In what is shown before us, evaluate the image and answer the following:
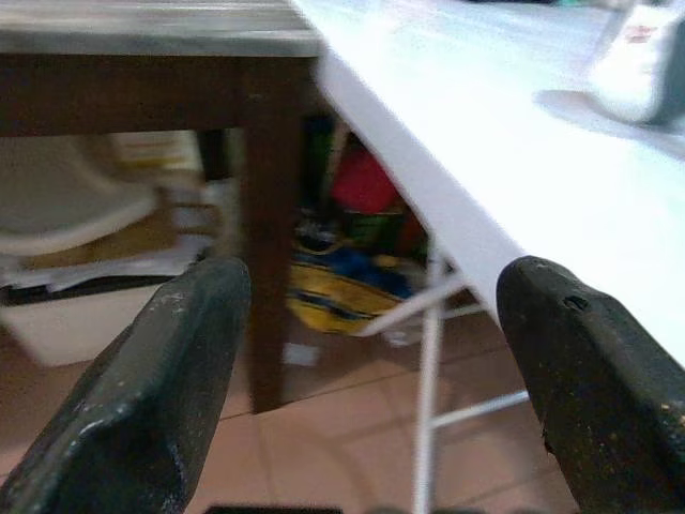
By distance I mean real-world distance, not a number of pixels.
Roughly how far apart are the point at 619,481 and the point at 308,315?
890 mm

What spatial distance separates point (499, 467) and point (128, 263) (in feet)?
2.67

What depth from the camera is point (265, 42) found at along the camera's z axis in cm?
36.0

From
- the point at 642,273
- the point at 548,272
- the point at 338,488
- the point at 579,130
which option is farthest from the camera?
the point at 338,488

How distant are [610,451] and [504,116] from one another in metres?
0.27

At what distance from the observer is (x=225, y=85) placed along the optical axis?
15.08 inches

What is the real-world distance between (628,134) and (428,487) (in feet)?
2.11

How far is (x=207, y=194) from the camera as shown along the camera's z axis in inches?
36.33

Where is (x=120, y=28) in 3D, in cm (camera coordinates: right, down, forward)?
(-17.0, -17.3, 32.4)

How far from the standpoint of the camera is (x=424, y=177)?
0.27 meters

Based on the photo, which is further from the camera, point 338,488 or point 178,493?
point 338,488

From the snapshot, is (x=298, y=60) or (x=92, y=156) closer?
(x=298, y=60)

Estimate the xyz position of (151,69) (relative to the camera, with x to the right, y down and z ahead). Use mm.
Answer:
(-158, -154, 350)

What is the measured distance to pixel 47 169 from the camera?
832mm

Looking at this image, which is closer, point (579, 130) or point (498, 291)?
point (498, 291)

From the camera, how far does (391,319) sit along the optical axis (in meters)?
0.78

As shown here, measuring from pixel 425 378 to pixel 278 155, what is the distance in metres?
0.46

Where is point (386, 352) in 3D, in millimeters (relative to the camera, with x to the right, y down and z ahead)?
(95, 220, 1006)

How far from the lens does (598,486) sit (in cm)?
6.7

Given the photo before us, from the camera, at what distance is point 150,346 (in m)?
0.06

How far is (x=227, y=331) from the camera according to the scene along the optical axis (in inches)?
3.29

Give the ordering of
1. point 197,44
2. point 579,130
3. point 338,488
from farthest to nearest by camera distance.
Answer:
1. point 338,488
2. point 197,44
3. point 579,130

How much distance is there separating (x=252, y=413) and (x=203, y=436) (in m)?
0.85
